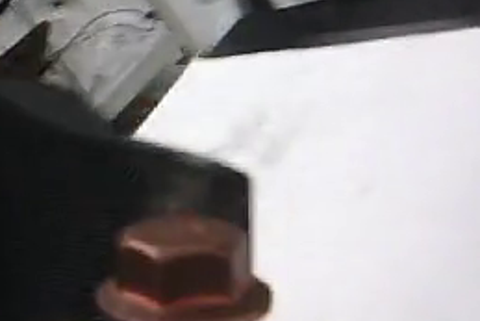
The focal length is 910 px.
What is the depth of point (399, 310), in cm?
43.9
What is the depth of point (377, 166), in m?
0.537
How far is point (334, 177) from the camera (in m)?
0.556
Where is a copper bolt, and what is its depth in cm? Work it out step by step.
Location: (182, 275)
Edges: (115, 272), (251, 272)
Size in pixels = 251 - 115 = 136 px
Real size ≈ 1.6 cm
Distance from the camera = focal length * real size / size in pixels = 910 * 1.6 / 136 = 10.7 cm
